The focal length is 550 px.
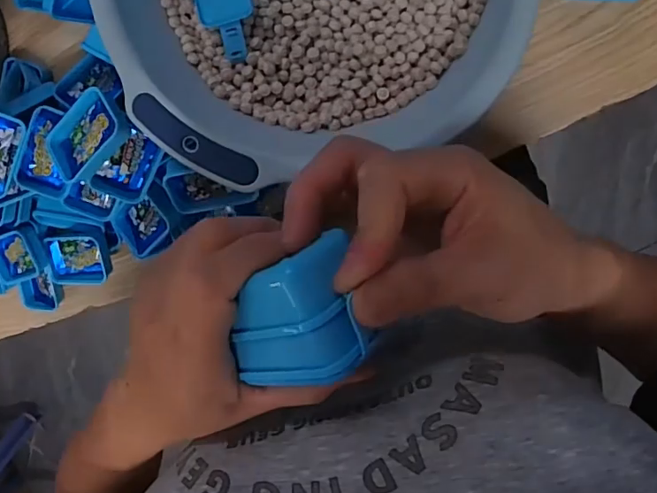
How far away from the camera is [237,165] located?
1.008 ft

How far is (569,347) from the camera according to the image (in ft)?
1.181

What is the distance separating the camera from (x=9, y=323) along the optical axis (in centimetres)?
49.0

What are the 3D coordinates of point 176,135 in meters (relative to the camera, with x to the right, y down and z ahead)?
(-0.088, -0.065, 0.306)

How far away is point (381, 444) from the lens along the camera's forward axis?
20.9 centimetres

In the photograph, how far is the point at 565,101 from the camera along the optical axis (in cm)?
35.7

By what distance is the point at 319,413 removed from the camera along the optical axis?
0.229m

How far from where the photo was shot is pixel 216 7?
1.072ft

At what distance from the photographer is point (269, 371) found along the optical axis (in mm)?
196

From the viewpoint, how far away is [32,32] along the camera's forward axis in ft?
1.215
